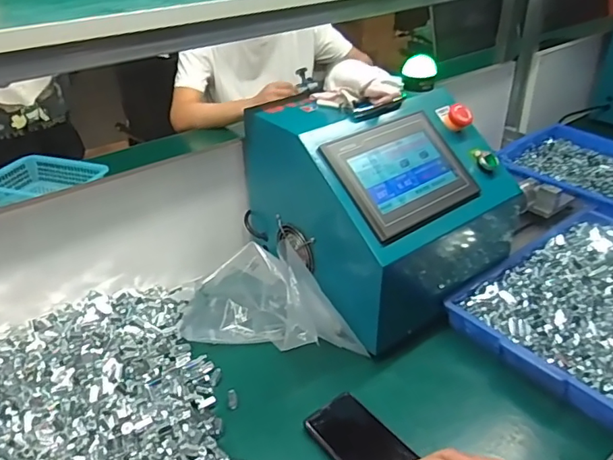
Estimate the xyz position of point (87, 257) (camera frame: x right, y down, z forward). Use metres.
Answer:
(-0.346, 0.043, 0.812)

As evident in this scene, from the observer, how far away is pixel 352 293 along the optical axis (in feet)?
2.430

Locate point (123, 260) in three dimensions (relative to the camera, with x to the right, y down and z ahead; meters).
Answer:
(-0.301, 0.050, 0.845)

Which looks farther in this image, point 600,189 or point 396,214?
point 600,189

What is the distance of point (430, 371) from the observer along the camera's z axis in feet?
2.336

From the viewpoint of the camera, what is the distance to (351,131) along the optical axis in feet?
2.330

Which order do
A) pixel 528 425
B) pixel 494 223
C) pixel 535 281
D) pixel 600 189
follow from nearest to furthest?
pixel 528 425, pixel 535 281, pixel 494 223, pixel 600 189

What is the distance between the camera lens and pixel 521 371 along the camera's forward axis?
69.1cm

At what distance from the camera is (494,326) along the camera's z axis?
0.732m

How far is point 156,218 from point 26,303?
237mm

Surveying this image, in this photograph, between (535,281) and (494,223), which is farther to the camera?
(494,223)

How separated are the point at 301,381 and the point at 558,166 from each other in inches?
32.46

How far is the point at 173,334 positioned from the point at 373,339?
280mm

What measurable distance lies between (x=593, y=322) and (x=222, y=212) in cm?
58.0

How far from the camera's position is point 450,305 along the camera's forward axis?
2.490 feet

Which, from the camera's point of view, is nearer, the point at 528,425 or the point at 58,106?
the point at 528,425

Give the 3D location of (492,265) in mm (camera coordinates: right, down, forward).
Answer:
(298, 56, 847)

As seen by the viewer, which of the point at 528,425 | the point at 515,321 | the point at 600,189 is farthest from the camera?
the point at 600,189

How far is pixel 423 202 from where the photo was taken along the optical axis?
0.687 meters

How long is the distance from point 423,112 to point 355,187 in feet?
0.633

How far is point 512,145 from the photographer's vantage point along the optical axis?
1.255 metres

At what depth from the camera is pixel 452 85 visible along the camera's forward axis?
1321 millimetres

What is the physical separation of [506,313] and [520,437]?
0.182m
